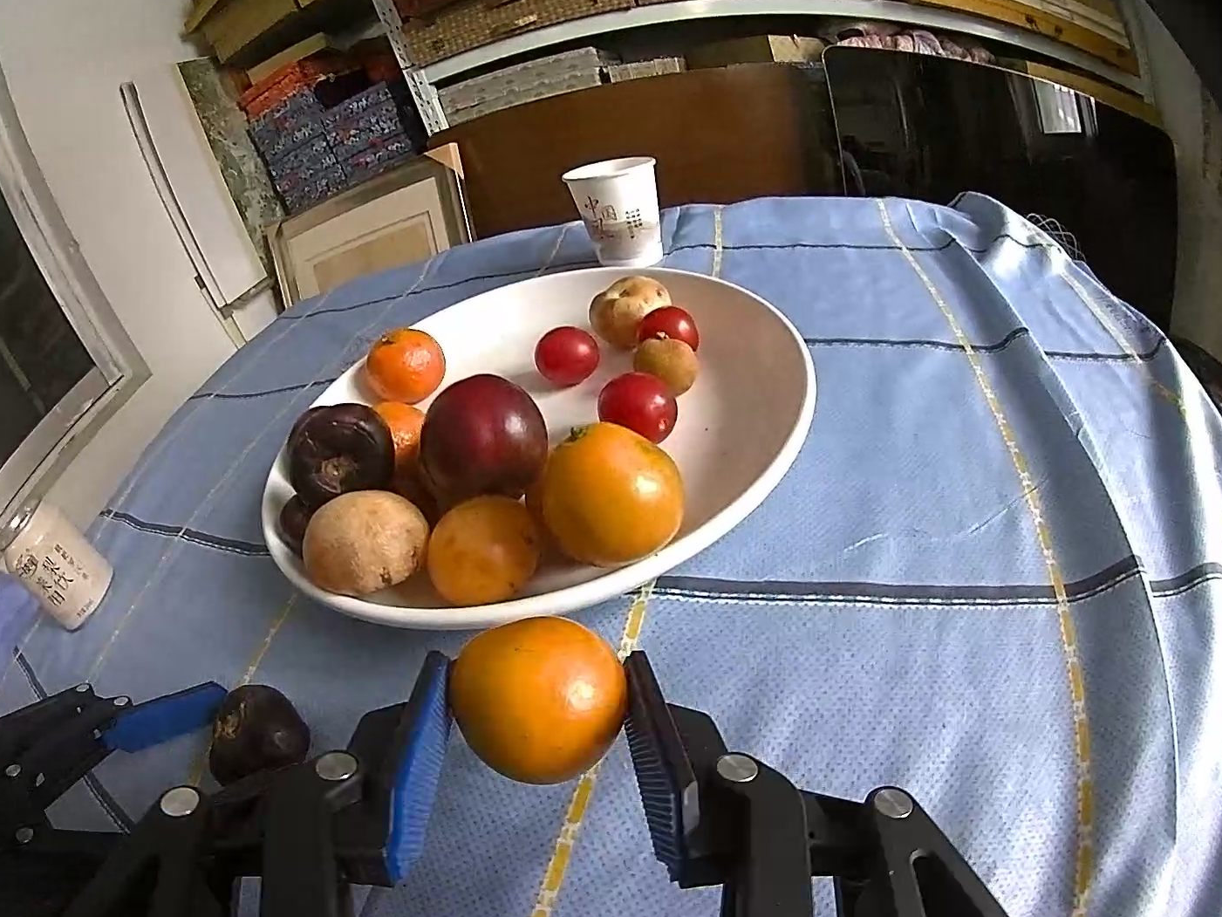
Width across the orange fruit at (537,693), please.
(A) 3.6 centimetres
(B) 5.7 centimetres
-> (A) 3.6 centimetres
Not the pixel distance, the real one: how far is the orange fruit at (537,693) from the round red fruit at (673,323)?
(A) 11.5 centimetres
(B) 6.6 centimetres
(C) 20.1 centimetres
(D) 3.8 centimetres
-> (C) 20.1 centimetres
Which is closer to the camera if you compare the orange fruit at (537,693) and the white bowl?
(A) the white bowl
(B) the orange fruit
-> (B) the orange fruit
